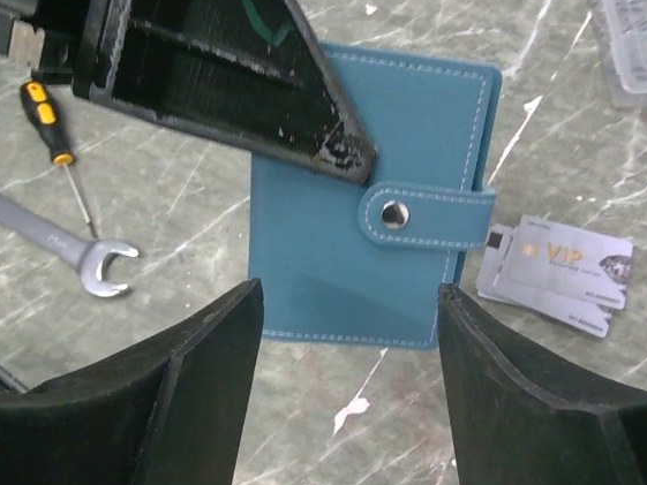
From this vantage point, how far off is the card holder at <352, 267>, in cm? About 17.8 centimetres.
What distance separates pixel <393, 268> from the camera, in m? About 0.178 metres.
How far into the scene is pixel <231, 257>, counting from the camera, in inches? About 16.3 inches.
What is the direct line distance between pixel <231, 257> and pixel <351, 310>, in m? About 0.245 metres.
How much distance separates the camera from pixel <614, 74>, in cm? About 39.4 centimetres.
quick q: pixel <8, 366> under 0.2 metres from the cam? No.
